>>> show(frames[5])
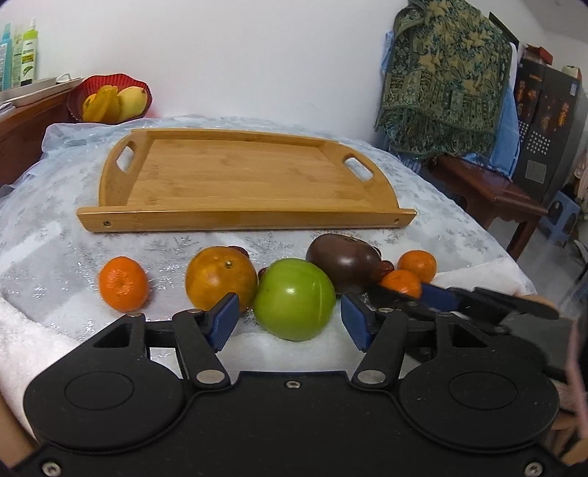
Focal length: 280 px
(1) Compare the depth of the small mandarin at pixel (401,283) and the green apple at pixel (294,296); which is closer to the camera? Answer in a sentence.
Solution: The green apple is the nearer one.
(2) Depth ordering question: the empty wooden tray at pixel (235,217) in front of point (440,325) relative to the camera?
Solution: nope
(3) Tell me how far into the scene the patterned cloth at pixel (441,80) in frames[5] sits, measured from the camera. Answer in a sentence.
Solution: I'd say 28.3 inches.
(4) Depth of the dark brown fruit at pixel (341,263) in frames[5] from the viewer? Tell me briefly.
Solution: Around 8.0 inches.
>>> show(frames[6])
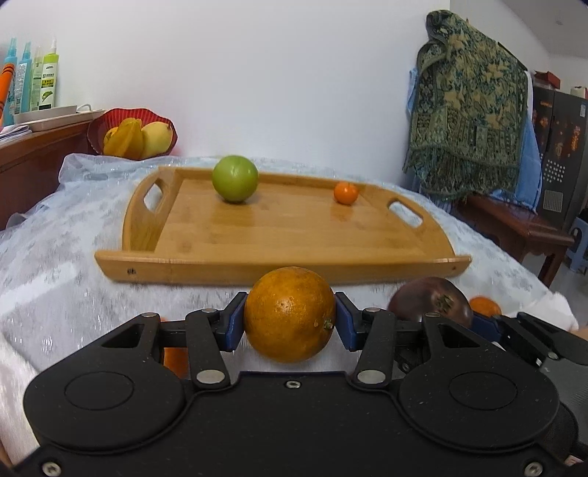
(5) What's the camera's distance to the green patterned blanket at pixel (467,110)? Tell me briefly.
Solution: Roughly 28.4 inches from the viewpoint.
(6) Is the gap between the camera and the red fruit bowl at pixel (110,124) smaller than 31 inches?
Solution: yep
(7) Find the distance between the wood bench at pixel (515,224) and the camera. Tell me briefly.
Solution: Depth: 22.0 inches.
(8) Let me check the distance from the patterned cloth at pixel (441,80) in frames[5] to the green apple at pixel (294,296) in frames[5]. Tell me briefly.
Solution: Close to 36.3 inches.
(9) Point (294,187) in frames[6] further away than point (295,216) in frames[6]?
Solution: yep
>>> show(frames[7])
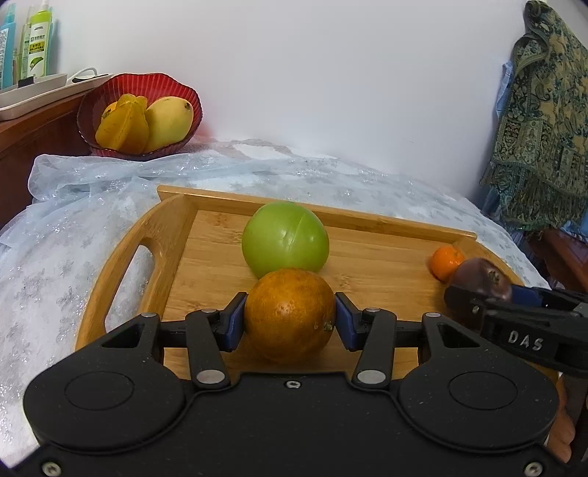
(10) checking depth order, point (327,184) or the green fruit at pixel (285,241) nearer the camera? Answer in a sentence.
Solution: The green fruit at pixel (285,241) is closer.
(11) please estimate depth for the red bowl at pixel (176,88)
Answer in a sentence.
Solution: That's 16.9 inches.
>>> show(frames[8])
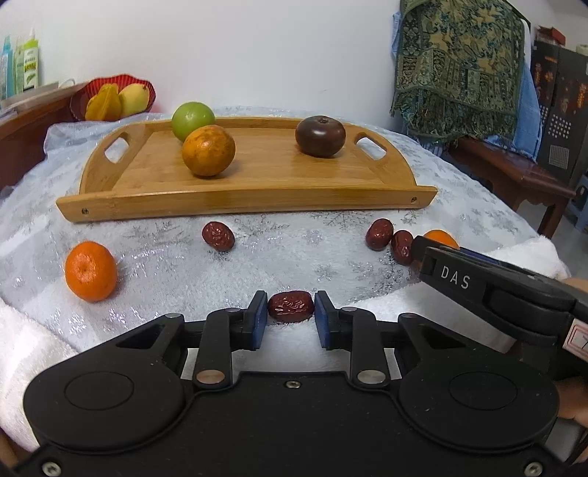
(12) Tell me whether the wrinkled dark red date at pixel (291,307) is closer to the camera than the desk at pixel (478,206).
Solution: yep
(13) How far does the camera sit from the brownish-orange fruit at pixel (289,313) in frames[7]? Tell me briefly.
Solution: Depth: 4.6 inches.
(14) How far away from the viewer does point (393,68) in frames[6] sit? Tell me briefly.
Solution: Roughly 28.3 inches.
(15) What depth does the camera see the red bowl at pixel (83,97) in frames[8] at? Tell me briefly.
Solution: 17.9 inches from the camera.
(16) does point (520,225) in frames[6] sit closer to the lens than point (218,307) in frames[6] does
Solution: nope
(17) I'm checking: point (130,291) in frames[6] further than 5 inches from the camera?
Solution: yep
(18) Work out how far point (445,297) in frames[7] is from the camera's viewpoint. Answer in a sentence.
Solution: I'd estimate 7.9 inches.
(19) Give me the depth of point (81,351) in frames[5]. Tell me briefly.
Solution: Around 2.3 inches.
